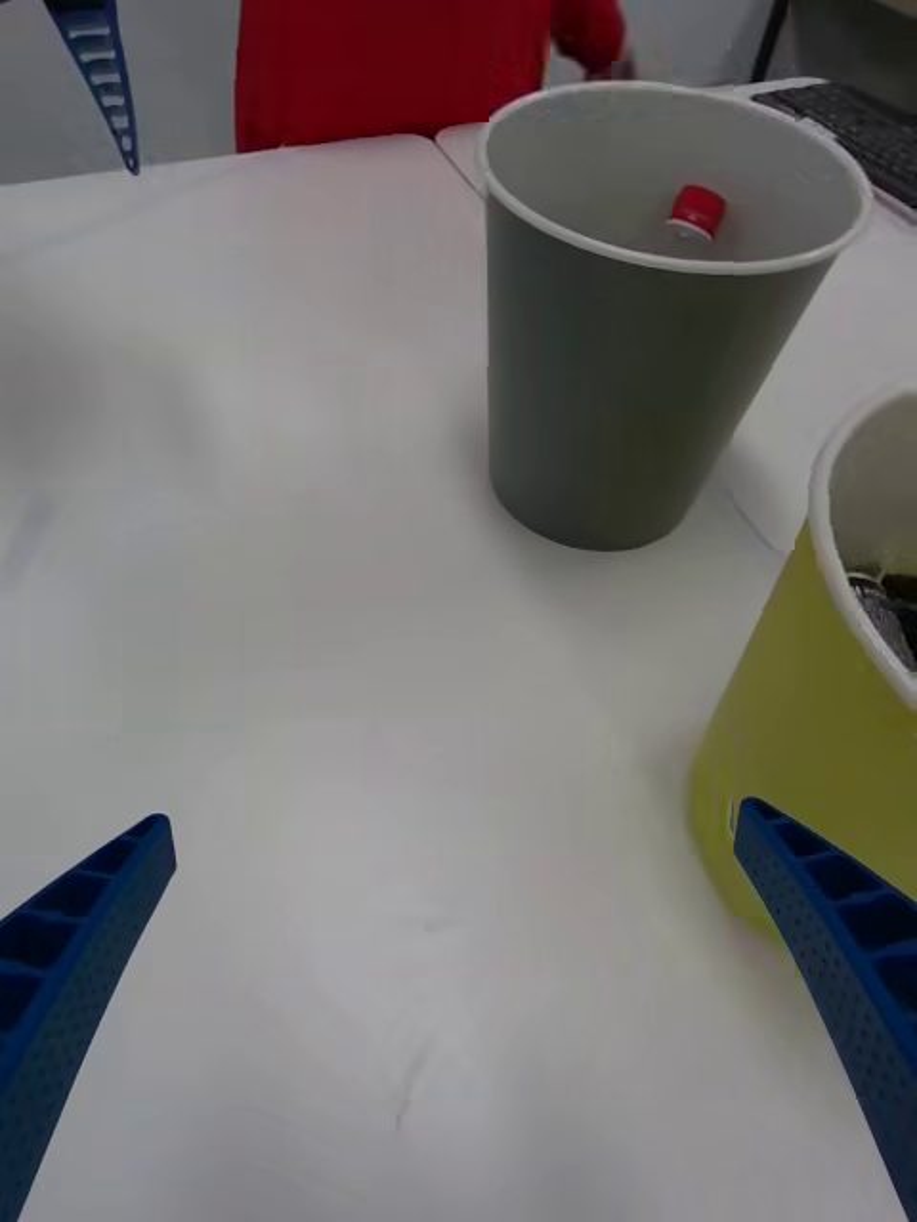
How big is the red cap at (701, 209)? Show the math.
Physical size ~ 3.1 cm
Edges: (676, 197), (721, 219)
Size in pixels = sqrt((721 - 676)**2 + (219 - 197)**2) = 50 px
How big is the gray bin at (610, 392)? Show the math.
Physical size ~ 26.1 cm
Edges: (675, 89), (683, 514)
Size in pixels = sqrt((683 - 675)**2 + (514 - 89)**2) = 425 px
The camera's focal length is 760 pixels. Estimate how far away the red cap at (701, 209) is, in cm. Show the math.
Depth = focal length * physical size / size in pixels = 760 * 3.1 / 50 = 47.1 cm
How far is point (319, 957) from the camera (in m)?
0.363
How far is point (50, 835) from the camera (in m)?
0.387
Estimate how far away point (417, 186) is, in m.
0.822
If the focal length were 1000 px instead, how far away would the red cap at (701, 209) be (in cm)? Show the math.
Depth = focal length * physical size / size in pixels = 1000 * 3.1 / 50 = 62.0 cm
